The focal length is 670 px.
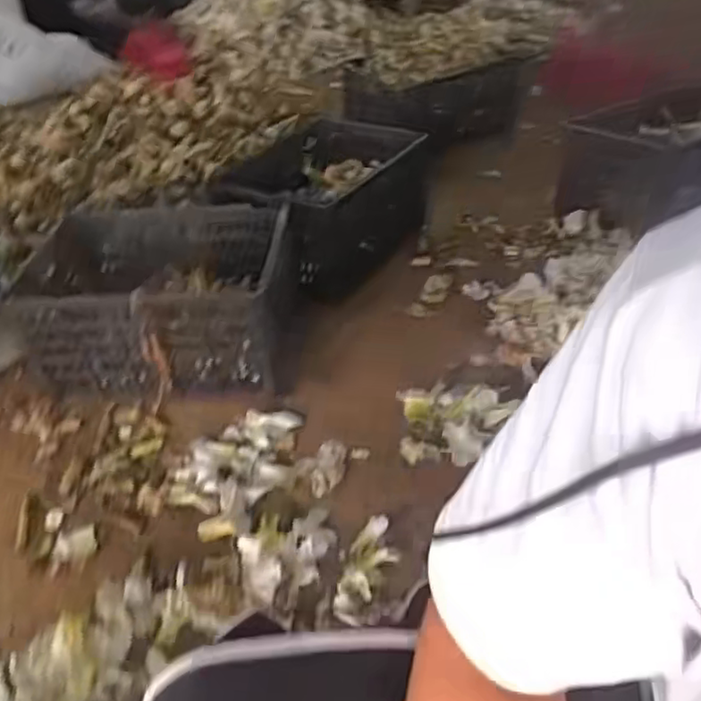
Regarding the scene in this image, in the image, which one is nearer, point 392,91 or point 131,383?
point 131,383

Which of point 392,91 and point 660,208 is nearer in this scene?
point 660,208

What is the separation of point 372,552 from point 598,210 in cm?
97.8

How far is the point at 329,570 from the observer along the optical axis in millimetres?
920

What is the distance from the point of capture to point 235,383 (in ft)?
3.780

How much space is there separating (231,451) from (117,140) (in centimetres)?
142.3

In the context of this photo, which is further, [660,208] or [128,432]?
[660,208]

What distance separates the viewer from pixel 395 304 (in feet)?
4.516

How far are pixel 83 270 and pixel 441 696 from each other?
3.851ft

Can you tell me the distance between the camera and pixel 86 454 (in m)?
1.133

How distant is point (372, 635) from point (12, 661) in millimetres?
631

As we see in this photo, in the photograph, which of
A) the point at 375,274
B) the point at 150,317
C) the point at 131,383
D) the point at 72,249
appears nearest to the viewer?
the point at 150,317

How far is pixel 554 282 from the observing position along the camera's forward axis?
128.7 cm

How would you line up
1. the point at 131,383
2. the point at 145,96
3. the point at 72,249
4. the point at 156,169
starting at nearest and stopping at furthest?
the point at 131,383 → the point at 72,249 → the point at 156,169 → the point at 145,96

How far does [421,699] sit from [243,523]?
0.660 meters

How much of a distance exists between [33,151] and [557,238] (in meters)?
1.540

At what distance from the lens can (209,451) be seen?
3.497 feet

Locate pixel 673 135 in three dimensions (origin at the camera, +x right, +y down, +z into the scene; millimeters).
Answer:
(751, -499, 1565)

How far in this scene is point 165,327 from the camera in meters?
1.080

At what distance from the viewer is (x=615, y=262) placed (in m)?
1.283

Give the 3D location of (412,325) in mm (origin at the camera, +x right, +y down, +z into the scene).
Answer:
(126, -50, 1363)

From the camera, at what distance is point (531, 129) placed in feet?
6.911

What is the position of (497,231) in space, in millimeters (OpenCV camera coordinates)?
(342, -277, 1564)
